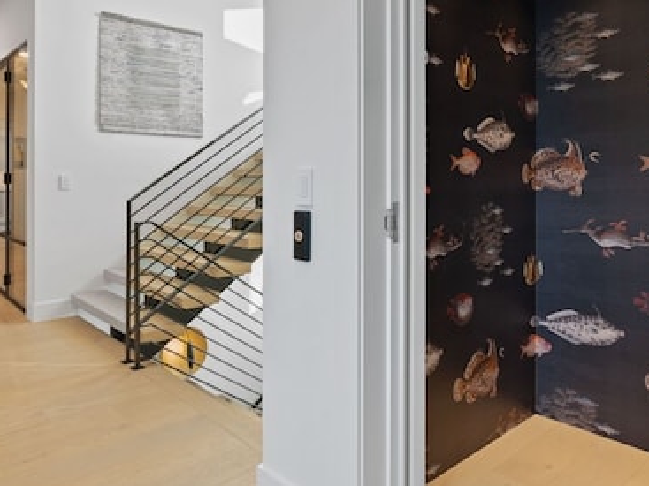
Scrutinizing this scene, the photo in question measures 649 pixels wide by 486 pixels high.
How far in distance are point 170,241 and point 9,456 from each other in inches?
100

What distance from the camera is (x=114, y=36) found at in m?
4.29

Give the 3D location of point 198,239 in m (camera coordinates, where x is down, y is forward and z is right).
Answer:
(-0.04, 4.18, -1.01)

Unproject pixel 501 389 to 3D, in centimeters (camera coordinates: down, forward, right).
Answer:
(62, 245, 75)

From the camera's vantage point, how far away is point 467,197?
216 centimetres

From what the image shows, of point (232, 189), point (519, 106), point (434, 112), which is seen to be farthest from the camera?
point (232, 189)

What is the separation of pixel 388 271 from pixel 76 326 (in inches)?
128

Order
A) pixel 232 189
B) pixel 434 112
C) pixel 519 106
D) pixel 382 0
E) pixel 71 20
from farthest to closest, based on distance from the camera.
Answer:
pixel 232 189, pixel 71 20, pixel 519 106, pixel 434 112, pixel 382 0

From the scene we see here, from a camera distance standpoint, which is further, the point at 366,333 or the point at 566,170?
the point at 566,170

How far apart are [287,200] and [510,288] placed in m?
1.23

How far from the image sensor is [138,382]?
2.98 metres

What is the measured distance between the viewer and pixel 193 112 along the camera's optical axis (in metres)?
4.93

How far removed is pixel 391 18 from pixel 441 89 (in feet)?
1.90

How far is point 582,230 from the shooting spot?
8.12 ft

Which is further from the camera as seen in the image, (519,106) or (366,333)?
(519,106)

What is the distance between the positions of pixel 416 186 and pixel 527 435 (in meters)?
1.51

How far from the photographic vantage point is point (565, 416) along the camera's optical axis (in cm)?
261

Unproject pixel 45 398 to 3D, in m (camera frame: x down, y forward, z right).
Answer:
(0.80, 2.72, -1.45)

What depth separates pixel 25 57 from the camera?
415cm

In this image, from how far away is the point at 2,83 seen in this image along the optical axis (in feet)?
15.5

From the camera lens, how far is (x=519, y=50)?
239 centimetres

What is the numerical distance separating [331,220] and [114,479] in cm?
135

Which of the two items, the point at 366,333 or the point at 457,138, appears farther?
the point at 457,138
